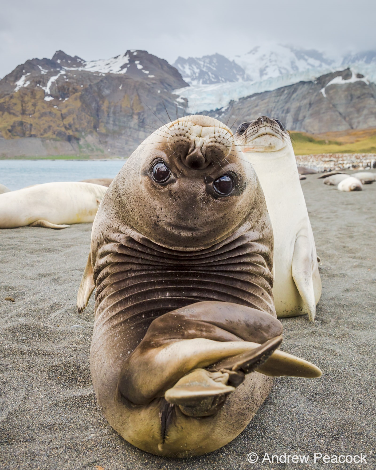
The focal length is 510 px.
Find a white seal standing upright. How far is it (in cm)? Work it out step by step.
Position in the image: (284, 216)
Opposite edges: (263, 116), (309, 320)
Span in pixels = sqrt((309 - 263)^2 + (320 - 116)^2) = 209 px
Real span ≈ 75.0 cm
Distance from the camera = focal length * real span / span in pixels = 510 * 75.0 / 209 = 183.0 cm
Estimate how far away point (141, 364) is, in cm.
97.1
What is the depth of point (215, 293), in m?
1.14
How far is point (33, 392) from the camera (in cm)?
124.3
